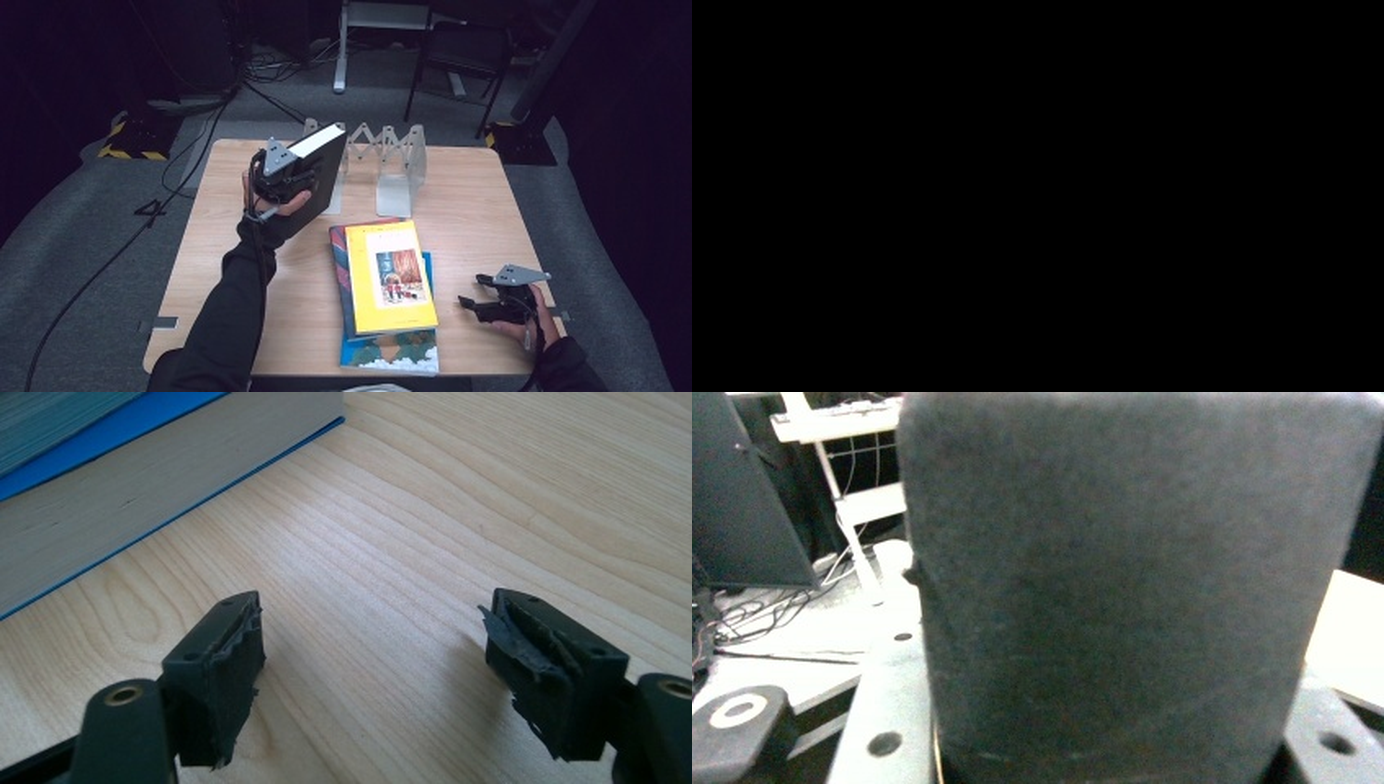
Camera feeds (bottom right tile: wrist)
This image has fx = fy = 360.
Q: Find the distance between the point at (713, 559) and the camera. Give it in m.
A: approximately 1.452 meters
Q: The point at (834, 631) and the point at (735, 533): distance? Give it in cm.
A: approximately 53.4 centimeters
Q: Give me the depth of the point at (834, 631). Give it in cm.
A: approximately 140.3 centimeters
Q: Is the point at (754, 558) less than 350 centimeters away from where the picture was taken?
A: yes
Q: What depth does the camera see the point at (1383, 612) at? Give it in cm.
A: approximately 40.8 centimeters
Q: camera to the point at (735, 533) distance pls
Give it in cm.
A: approximately 136.6 centimeters
